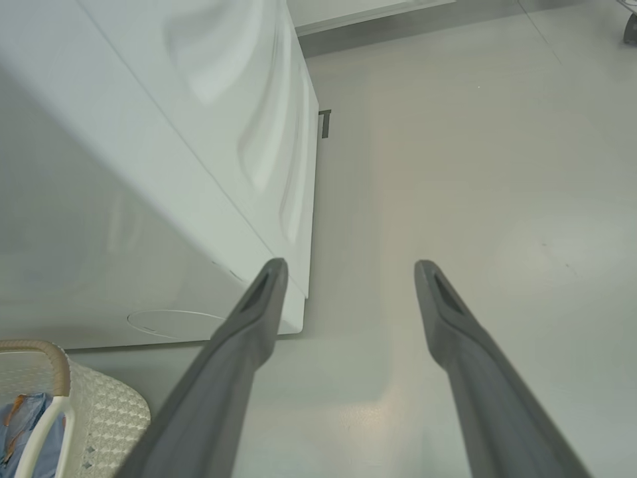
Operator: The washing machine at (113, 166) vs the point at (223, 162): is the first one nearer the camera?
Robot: Yes
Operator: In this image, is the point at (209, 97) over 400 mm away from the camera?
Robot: No
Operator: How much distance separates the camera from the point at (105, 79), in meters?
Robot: 0.147 m
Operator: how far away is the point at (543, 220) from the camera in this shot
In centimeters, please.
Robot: 37.8 cm
